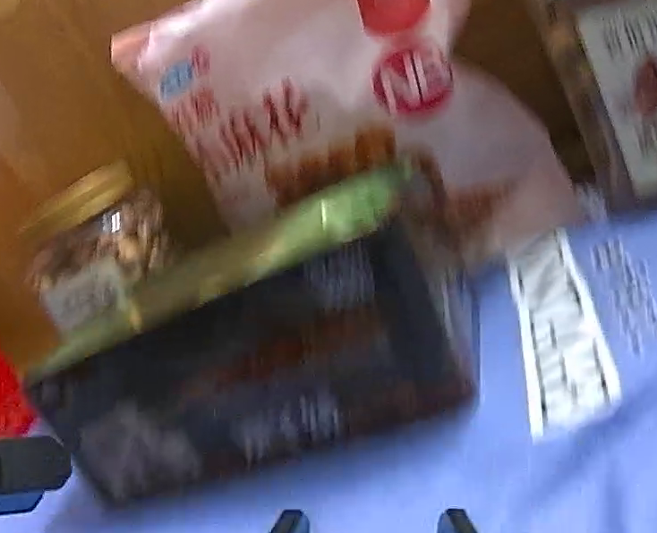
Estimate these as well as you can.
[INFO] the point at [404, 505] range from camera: 21.2 cm
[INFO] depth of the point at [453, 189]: 35.7 cm
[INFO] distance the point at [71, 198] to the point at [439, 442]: 29.2 cm
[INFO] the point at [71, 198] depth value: 41.0 cm
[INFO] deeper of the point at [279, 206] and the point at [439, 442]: The point at [279, 206]
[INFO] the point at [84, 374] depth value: 28.1 cm
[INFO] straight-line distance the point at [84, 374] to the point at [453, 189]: 21.2 cm
